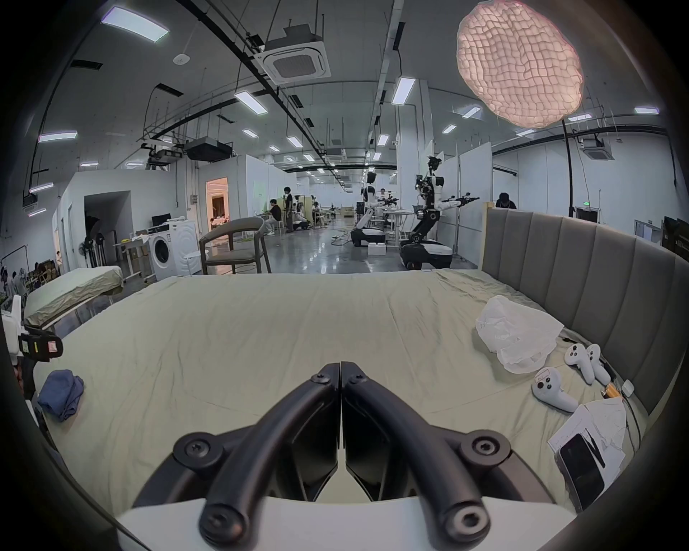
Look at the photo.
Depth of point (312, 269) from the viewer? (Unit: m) 2.85
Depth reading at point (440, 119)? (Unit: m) 5.33
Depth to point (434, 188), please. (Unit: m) 2.20
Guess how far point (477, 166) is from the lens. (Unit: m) 2.20
